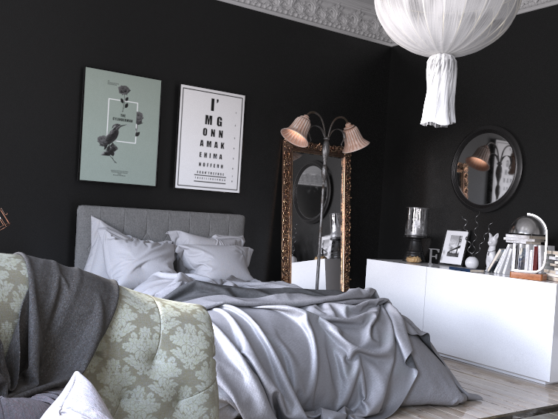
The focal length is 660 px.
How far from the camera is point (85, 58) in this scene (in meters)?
6.19

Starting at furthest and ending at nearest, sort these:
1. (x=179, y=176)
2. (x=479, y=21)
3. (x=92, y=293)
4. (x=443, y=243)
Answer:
(x=443, y=243)
(x=179, y=176)
(x=479, y=21)
(x=92, y=293)

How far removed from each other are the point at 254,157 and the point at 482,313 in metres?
2.90

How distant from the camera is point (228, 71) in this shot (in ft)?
23.1

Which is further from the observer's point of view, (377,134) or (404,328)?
(377,134)

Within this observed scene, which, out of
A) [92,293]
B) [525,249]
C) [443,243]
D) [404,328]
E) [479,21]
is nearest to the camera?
[92,293]

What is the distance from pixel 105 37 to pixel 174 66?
0.74m

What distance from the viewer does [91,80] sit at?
6.17 metres

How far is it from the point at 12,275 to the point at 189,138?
16.0ft

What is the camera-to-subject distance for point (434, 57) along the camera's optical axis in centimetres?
359

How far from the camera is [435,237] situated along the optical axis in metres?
7.52

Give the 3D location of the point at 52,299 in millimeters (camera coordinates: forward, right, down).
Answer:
(2037, -706, 282)

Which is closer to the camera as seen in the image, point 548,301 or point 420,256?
point 548,301

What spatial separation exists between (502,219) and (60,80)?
15.0 feet

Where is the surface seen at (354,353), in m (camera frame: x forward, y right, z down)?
(4.38, 0.51, 0.97)

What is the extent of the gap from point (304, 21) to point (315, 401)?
477 centimetres

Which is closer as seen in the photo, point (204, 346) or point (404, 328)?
point (204, 346)

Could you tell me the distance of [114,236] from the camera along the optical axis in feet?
19.4

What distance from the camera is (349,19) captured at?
7.87 metres

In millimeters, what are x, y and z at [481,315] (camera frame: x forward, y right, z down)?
(6119, 1901, 993)

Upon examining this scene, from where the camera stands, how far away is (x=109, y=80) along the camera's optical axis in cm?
627

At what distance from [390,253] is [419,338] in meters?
3.25

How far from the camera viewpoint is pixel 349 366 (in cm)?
434
